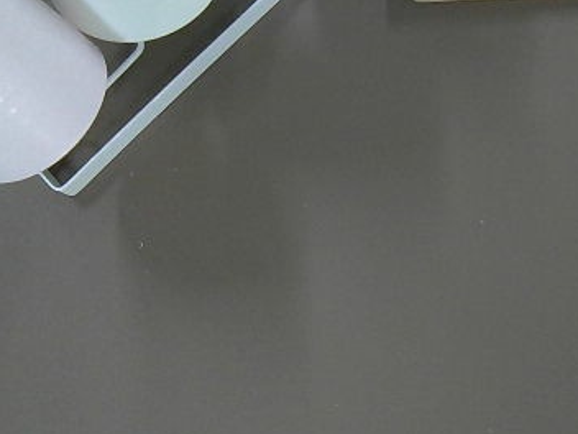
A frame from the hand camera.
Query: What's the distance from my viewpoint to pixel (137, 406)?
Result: approximately 39.5 centimeters
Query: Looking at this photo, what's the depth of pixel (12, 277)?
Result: approximately 42.0 centimeters
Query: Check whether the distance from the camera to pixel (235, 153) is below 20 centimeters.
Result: no
